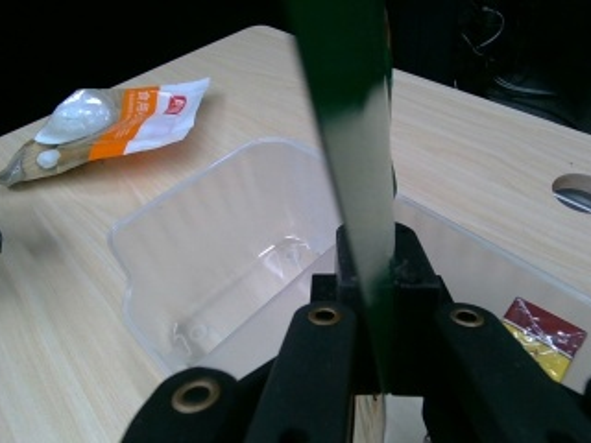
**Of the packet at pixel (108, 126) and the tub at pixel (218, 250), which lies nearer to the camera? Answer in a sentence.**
Between the tub at pixel (218, 250) and the packet at pixel (108, 126), the nearer to the camera turns out to be the tub.

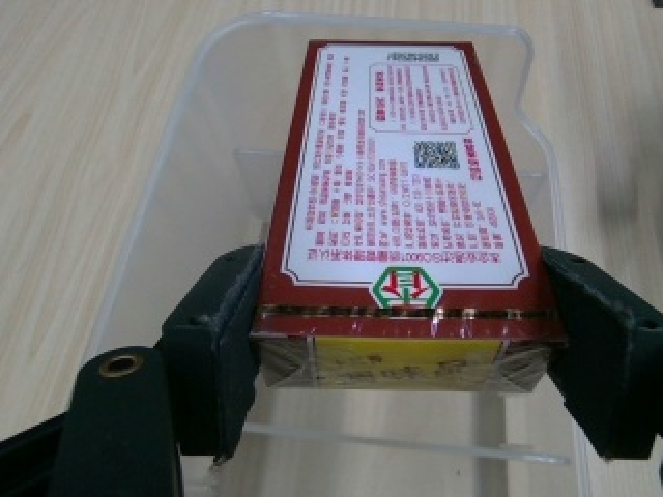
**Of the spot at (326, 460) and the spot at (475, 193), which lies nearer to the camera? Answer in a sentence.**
Between the spot at (475, 193) and the spot at (326, 460), the nearer to the camera turns out to be the spot at (475, 193).

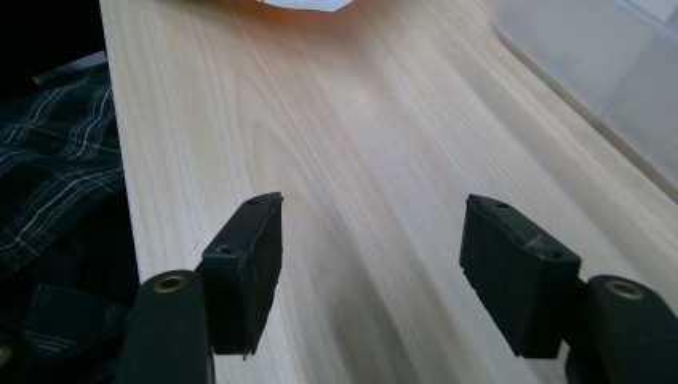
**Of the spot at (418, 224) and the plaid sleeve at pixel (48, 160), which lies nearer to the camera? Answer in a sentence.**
Between the plaid sleeve at pixel (48, 160) and the spot at (418, 224), the nearer to the camera turns out to be the spot at (418, 224).

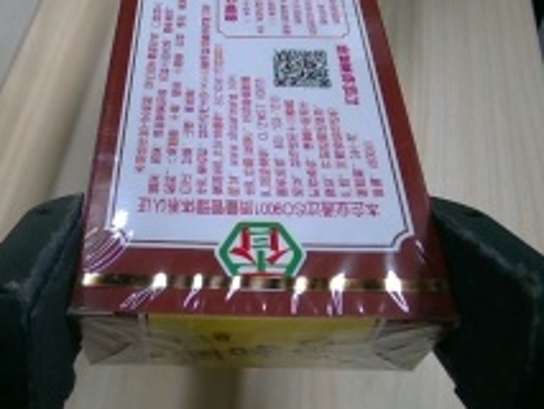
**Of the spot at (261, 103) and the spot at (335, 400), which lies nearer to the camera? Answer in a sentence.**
Between the spot at (335, 400) and the spot at (261, 103), the nearer to the camera turns out to be the spot at (261, 103).

